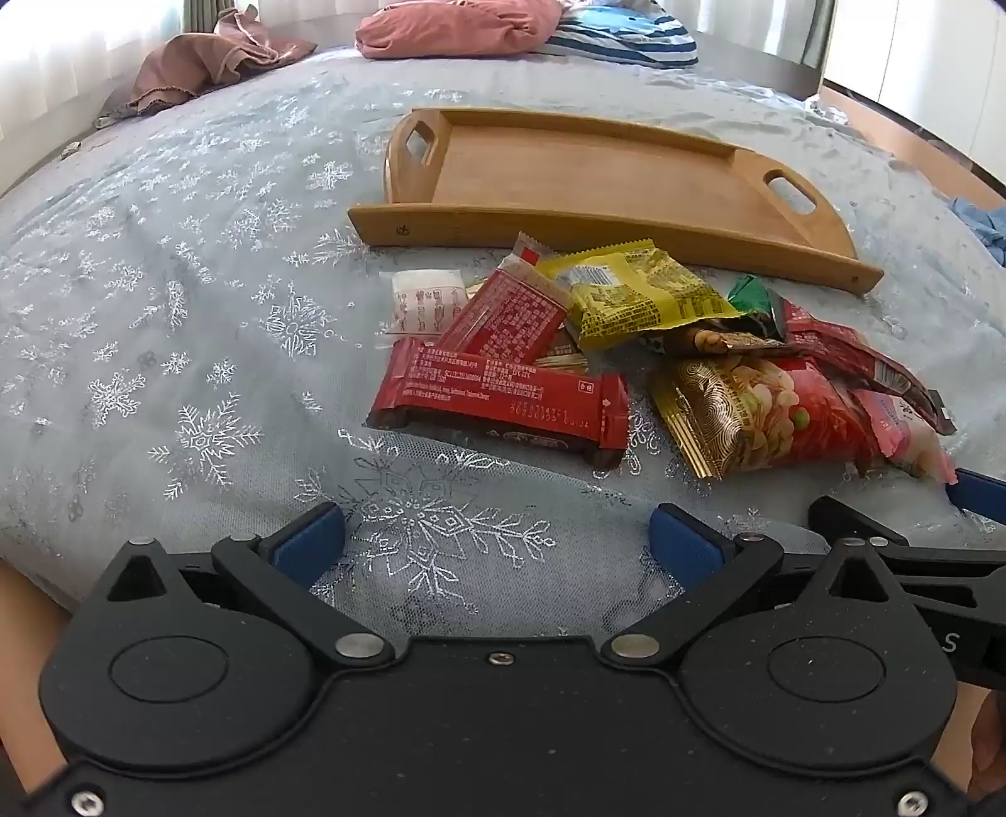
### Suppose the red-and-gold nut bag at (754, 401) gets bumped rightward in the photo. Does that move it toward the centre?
no

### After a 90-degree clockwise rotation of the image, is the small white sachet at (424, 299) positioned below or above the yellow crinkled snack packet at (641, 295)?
above

